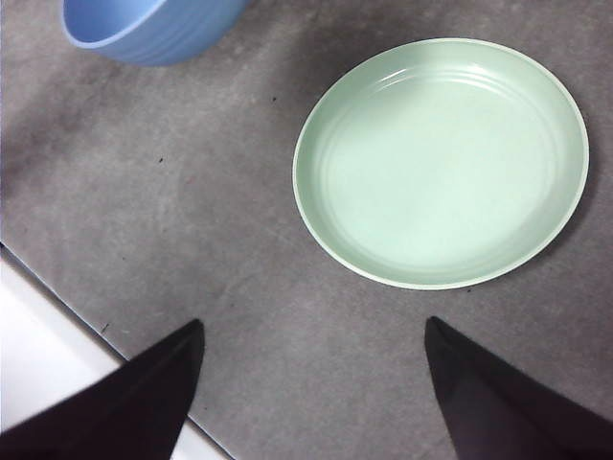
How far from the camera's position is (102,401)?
3.15 inches

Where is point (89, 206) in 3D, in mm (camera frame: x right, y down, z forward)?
(-214, -21, 415)

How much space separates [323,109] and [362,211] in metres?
0.093

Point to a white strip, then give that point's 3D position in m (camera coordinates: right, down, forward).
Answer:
(58, 383), at (-0.206, 0.125, 0.350)

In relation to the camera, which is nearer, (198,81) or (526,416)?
(526,416)

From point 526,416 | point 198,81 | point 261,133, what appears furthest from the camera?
point 198,81

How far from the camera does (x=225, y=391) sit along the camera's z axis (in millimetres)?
311

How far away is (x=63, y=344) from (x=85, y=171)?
0.561ft

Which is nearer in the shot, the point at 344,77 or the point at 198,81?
the point at 344,77

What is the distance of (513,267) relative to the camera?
0.876 ft

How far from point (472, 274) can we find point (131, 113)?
0.366 m

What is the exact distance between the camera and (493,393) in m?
0.084

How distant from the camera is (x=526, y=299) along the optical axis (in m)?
0.277

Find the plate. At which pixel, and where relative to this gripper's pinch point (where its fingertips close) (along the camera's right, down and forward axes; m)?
(441, 163), offset (0.095, -0.079, 0.203)

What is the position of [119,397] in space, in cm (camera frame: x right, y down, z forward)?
(-3.6, 3.1, 8.1)

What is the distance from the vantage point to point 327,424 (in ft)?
0.930

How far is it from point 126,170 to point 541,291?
1.207 feet

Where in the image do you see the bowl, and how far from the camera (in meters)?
(144,29), 0.237 meters

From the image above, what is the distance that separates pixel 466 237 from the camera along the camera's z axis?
11.80 inches

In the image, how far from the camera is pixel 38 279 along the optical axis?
40.3 centimetres
